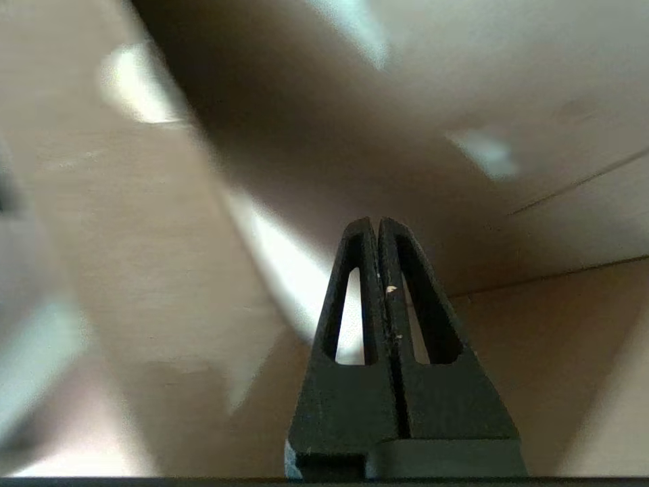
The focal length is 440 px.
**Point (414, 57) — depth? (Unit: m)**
0.15 m

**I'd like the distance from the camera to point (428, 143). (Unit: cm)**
18 cm

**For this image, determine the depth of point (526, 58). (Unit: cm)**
13 cm

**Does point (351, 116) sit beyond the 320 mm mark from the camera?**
nope

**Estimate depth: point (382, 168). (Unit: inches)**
9 in

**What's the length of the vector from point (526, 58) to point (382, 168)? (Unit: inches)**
4 in

